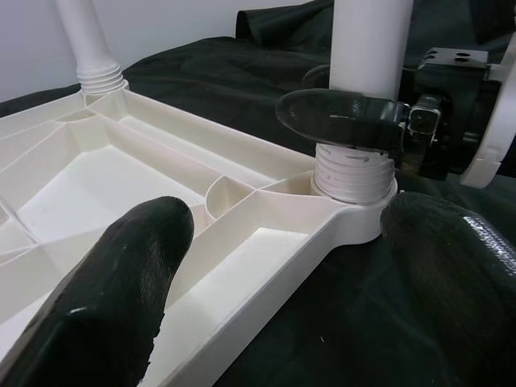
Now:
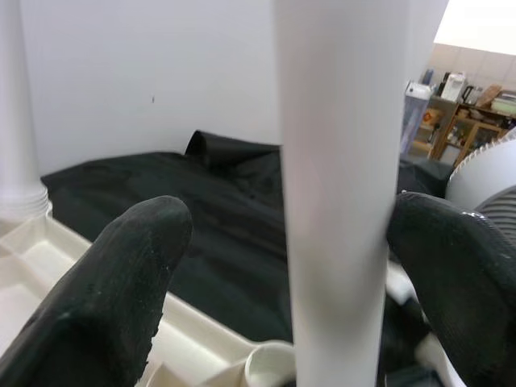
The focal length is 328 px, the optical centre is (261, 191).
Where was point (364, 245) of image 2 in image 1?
moved
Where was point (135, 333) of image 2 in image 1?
on the gripper
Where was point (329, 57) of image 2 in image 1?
out of view
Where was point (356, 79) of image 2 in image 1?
out of view
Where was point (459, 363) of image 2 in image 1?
on the gripper
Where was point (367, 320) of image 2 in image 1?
moved
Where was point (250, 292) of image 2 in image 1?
hidden
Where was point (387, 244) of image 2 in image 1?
on the gripper
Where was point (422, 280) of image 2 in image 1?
on the gripper
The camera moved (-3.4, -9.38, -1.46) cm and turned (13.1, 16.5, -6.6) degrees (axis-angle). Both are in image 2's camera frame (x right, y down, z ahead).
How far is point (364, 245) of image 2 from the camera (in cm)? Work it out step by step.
Match in image 1: it moved, so can't triangulate
Depth by eye ≈ 8.9 cm
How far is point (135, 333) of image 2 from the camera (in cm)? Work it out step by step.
Match in image 1: it moves with the camera, so can't triangulate
Depth by eye ≈ 6.3 cm
